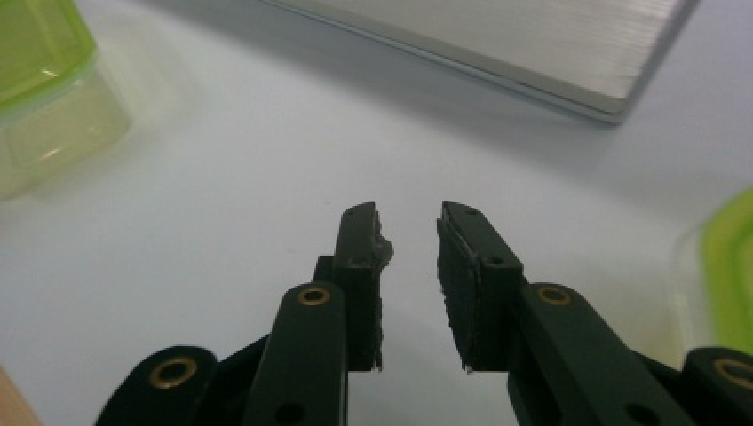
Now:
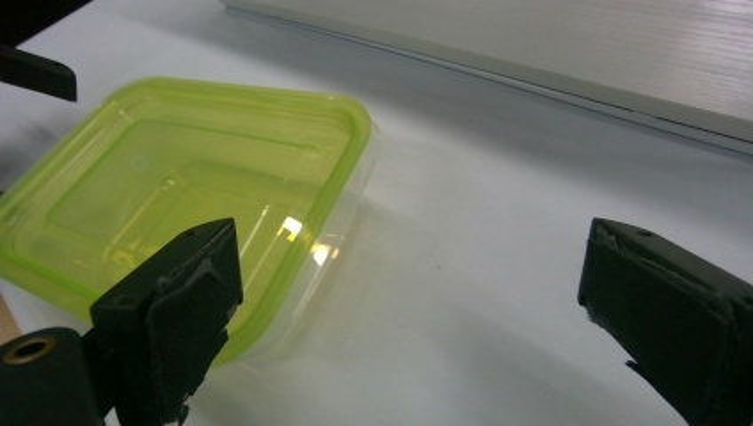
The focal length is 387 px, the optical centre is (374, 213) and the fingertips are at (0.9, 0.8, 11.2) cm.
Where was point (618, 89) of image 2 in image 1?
[489, 57]
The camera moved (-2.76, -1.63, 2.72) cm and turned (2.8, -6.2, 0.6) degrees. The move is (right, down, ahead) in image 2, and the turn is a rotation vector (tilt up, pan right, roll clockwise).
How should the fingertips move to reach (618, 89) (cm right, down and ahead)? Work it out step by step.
Same point in image 1: (489, 57)
Lens distortion: small
Corrected for the turn = (489, 57) rotated by (-2.8, 6.2, -0.6) degrees = (532, 72)
Parallax in x = 532 - 618 = -86 px
Pixels from centre = 532 - 374 = 158 px
Depth = (focal length * move right - pixels from centre * move ahead) / parallax = (387 * (-2.76) - 158 * 2.72) / (-86) = (-1068.12 - 429.76) / (-86) = -1497.88 / (-86) = 17.4 cm
Right of the camera ~ 11.1 cm
Down from the camera ~ -5.7 cm
From the fingertips = (right, down, depth) - fingertips = (11.1, -5.7, 17.4) - (0.9, 0.8, 11.2) = (10.2, -6.5, 6.2) cm
Between the fingers? no
